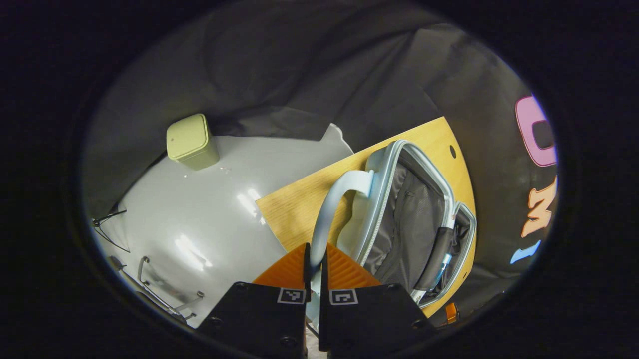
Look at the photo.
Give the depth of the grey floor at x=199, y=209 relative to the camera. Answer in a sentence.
Its depth is about 0.617 metres.
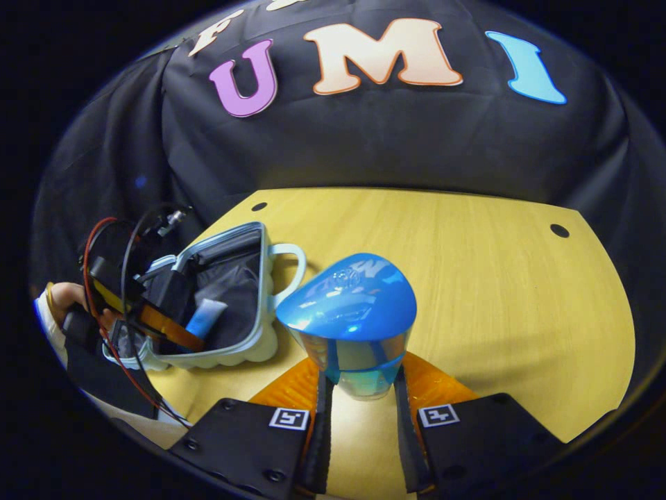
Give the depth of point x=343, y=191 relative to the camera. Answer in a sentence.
Its depth is about 0.665 metres.
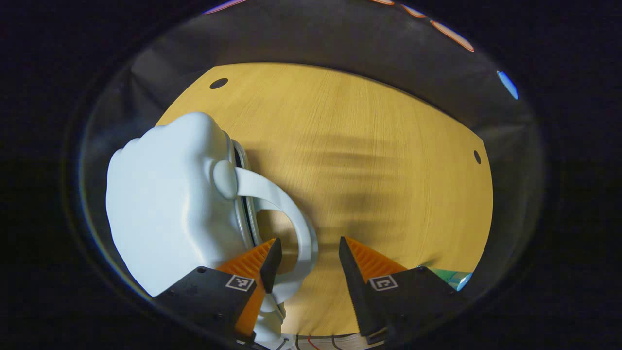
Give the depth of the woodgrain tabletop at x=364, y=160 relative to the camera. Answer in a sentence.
Its depth is about 0.214 metres.
